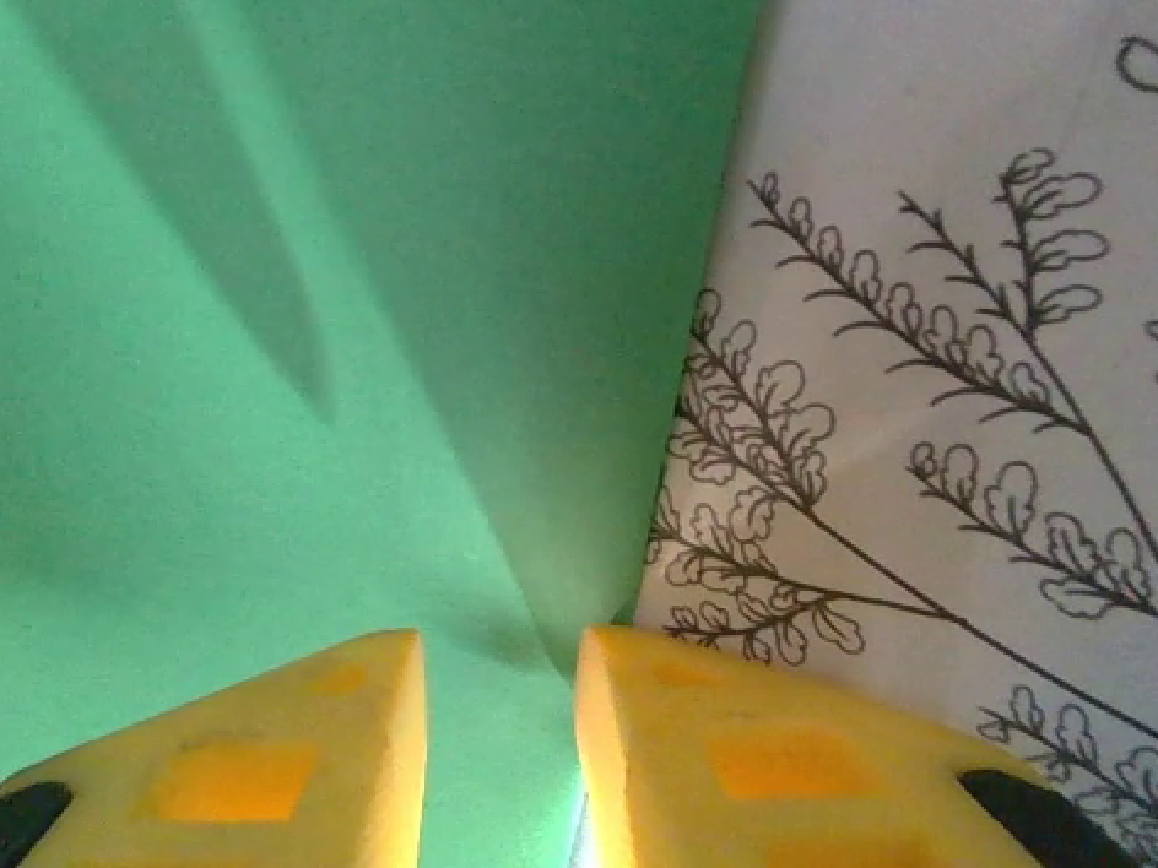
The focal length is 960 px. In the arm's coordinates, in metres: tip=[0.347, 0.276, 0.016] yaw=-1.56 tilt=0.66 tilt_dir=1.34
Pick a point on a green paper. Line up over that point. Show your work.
Green paper: pixel (337, 33)
Going straight down, the gripper lands at: (525, 661)
Error right in the image: about -0.016 m
Error up in the image: about 0.060 m
Image right, in the arm's axes = (cos(yaw), sin(yaw)) = (cos(-1.56), sin(-1.56)) = (0.011, -1.000)
Image up, in the arm's axes = (-sin(yaw), cos(yaw)) = (1.000, 0.011)
Move = error right * image right + error up * image up = -0.016 * (0.011, -1.000) + 0.060 * (1.000, 0.011) = (0.060, 0.017) m
Goal = tip + move = (0.347, 0.276) + (0.060, 0.017) = (0.407, 0.293) m
Distance to move = sqrt(0.060^2 + 0.017^2) = 0.062 m
Already lined up (within 0.02 m)? 0.062 >= 0.02, so no
